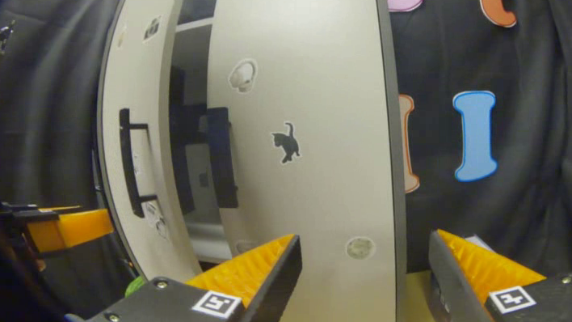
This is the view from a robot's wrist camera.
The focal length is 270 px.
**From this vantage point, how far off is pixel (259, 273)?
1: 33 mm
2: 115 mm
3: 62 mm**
2

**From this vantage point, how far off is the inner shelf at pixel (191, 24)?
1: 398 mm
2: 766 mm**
1

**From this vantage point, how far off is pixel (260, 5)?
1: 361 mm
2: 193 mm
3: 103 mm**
1

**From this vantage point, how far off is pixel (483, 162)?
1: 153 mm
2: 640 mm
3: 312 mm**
2

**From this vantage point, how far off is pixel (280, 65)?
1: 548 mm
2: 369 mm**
2

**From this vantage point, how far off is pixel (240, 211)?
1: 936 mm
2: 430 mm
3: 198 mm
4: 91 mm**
2

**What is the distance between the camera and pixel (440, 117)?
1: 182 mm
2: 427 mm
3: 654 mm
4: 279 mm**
3

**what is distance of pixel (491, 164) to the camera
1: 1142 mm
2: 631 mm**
2

